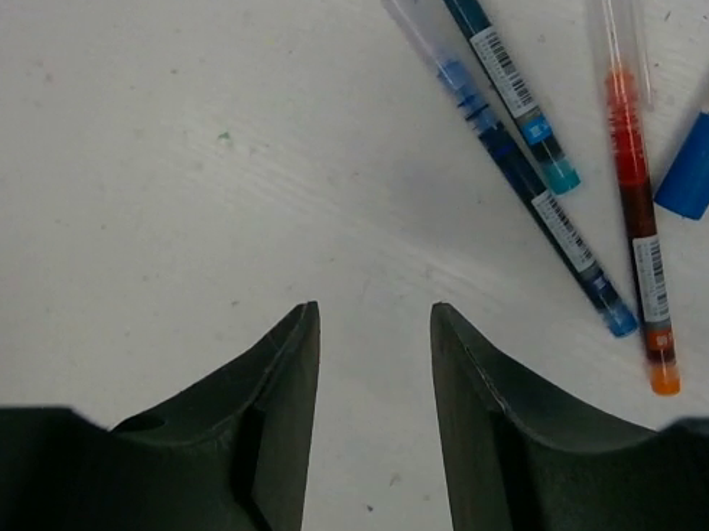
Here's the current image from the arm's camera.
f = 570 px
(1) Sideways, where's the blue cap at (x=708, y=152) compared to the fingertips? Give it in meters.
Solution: right: 0.11
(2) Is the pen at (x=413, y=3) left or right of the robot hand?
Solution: right
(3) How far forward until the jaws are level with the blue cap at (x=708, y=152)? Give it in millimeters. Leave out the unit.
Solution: 48
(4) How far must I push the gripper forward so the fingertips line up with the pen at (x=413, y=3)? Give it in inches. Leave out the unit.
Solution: 4
